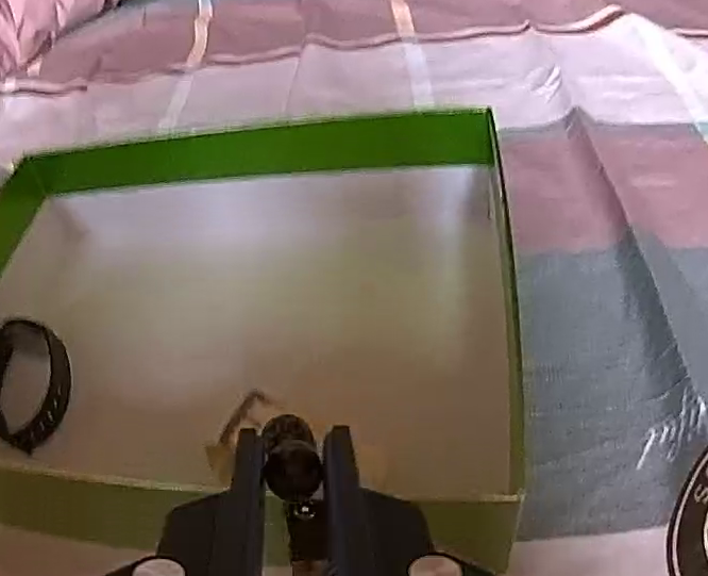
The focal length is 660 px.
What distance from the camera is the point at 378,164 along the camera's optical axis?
335 mm

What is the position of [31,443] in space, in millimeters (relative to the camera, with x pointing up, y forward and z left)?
(-77, 286, 156)

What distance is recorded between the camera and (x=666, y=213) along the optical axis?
34.1 centimetres

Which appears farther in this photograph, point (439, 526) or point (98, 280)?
point (98, 280)

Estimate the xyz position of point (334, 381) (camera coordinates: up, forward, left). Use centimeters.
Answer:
(-4.3, 29.9, 0.9)

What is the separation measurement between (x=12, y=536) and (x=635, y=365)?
0.971 ft

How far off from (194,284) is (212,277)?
0.011 meters

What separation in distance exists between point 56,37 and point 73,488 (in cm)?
61.9

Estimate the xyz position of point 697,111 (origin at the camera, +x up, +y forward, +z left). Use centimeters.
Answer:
(12.2, 40.4, -24.4)

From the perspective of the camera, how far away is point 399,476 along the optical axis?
0.855ft

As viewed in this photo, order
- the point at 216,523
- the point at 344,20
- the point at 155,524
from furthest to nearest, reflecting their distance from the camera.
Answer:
the point at 344,20 > the point at 155,524 > the point at 216,523

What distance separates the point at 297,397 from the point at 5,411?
0.514 feet

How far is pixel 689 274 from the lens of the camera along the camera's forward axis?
309 mm

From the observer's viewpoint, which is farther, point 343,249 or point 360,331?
point 343,249

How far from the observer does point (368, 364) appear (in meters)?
0.302

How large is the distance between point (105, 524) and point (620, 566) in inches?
7.81

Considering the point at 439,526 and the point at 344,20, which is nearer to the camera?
the point at 439,526

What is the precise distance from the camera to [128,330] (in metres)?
0.338

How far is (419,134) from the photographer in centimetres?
32.1

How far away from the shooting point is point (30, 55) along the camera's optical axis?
630 mm

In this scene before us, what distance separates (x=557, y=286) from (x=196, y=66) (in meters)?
0.395

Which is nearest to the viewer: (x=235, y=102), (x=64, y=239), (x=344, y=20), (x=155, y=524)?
(x=155, y=524)

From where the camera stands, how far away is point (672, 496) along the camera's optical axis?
0.755 feet
